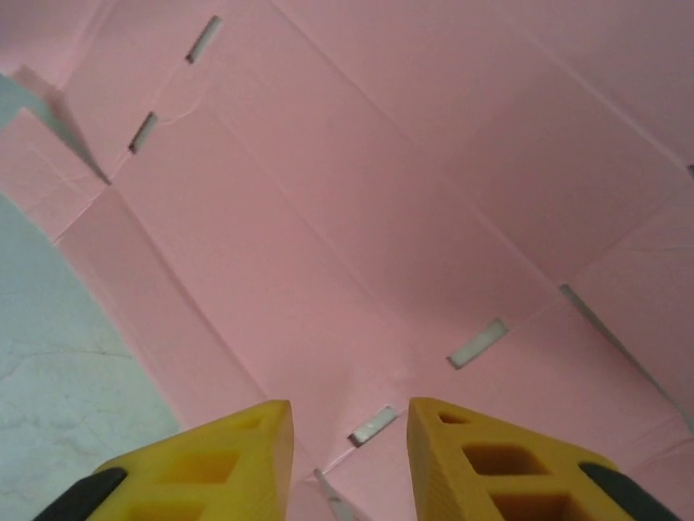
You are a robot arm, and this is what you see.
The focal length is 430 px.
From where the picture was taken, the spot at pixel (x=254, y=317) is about 6.3 inches away.
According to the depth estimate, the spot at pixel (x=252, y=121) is 6.1 inches from the camera.
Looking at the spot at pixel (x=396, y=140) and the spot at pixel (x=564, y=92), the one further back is the spot at pixel (x=396, y=140).
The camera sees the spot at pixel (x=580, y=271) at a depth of 4.5 inches.
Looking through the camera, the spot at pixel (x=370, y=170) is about 5.4 inches away.
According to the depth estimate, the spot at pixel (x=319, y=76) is 5.6 inches from the camera.
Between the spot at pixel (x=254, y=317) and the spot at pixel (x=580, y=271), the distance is 4.3 inches.
